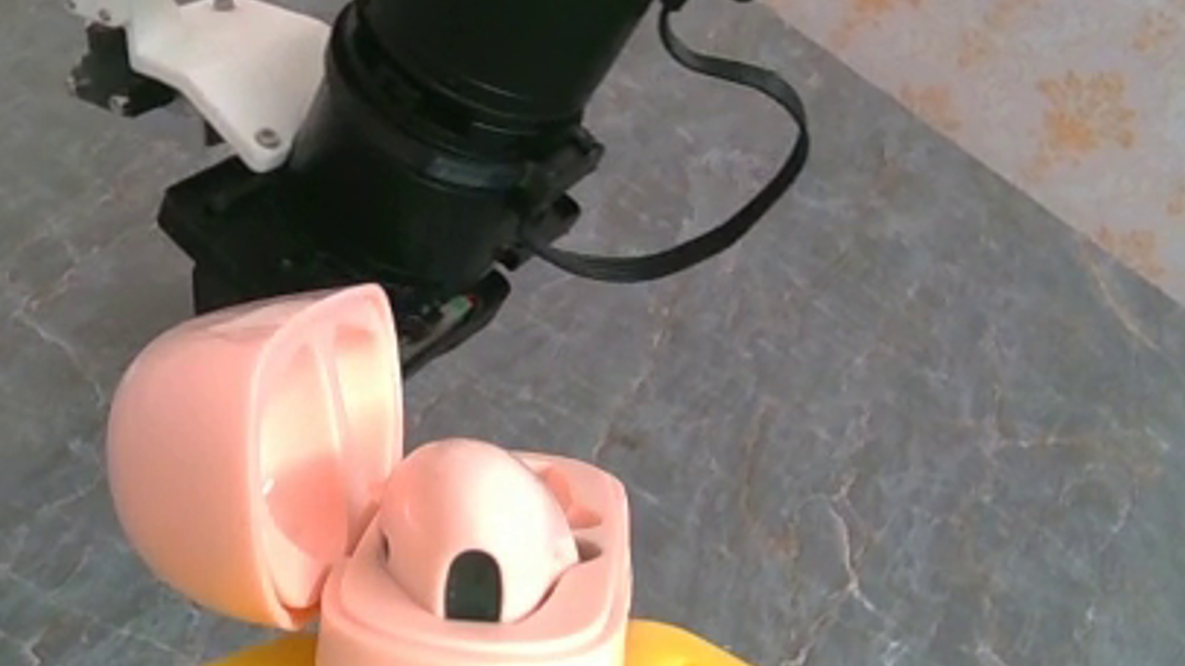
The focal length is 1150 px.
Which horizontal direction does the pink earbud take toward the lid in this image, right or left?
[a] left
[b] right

[a]

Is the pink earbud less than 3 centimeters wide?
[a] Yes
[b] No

[a]

